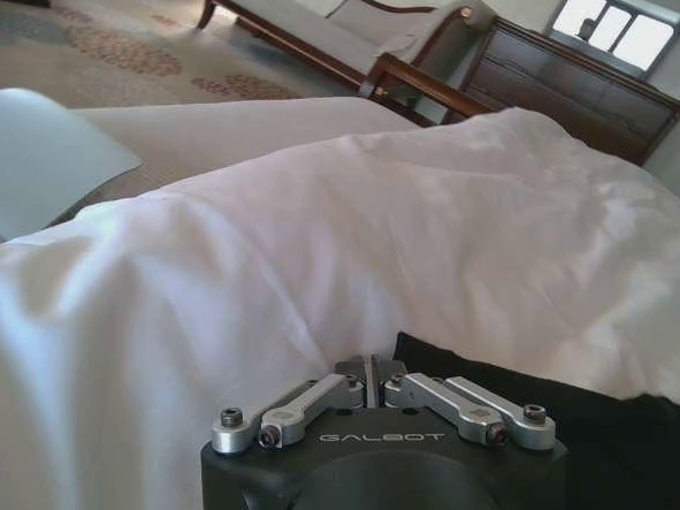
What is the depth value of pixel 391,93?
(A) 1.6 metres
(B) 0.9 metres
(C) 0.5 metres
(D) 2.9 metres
(D)

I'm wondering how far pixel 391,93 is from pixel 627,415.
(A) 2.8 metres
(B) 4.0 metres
(A)

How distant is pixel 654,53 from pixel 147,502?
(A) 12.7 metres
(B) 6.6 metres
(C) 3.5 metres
(C)

